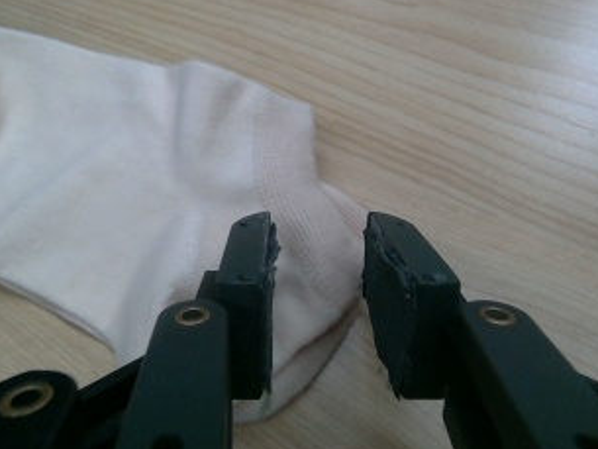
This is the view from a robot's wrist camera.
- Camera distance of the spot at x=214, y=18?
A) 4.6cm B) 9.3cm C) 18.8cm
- C
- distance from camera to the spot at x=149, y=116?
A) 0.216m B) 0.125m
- B
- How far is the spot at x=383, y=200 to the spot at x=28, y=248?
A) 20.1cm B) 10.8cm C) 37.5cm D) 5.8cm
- B
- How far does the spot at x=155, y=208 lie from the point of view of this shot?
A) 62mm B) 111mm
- B
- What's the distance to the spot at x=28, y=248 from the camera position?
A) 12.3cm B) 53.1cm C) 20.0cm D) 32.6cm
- A
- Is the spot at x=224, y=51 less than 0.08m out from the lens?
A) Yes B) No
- B
